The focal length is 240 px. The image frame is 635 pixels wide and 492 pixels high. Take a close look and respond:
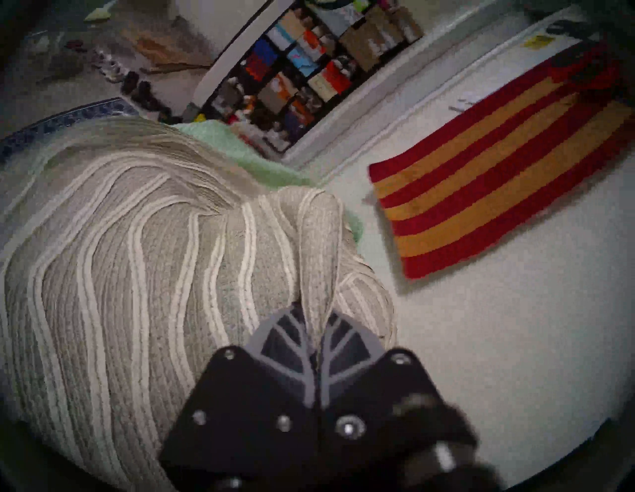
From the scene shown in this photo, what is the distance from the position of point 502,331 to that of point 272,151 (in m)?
1.974

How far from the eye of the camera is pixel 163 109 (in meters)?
1.843

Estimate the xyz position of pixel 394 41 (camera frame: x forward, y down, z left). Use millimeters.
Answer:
(1419, -1335, -539)

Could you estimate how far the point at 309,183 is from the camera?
35.4 cm

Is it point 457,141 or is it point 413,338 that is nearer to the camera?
point 413,338

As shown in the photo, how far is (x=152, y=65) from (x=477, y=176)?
3.094 metres

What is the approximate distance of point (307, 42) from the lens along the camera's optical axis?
1.465 meters

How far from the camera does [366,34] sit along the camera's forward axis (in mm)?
1395

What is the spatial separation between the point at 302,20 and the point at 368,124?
0.848m

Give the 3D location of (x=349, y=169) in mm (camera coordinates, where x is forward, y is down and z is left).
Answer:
(775, -232, -115)

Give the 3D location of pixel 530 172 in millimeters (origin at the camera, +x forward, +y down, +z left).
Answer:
(293, -97, -308)

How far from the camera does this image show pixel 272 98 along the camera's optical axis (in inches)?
66.52

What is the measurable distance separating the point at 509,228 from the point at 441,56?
4.957 feet

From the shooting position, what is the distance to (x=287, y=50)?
150.1 cm

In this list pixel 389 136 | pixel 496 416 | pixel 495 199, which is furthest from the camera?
pixel 389 136

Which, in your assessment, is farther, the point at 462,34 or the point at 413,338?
the point at 462,34

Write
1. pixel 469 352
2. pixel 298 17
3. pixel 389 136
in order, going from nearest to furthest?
pixel 469 352
pixel 389 136
pixel 298 17

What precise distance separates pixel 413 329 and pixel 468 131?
41.2cm

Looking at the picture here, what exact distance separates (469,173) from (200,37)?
461.9 centimetres

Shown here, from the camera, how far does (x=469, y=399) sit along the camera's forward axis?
7.99 inches

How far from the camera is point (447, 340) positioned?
258 millimetres

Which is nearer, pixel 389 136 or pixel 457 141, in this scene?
pixel 457 141

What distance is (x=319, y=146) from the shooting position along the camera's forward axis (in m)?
1.564
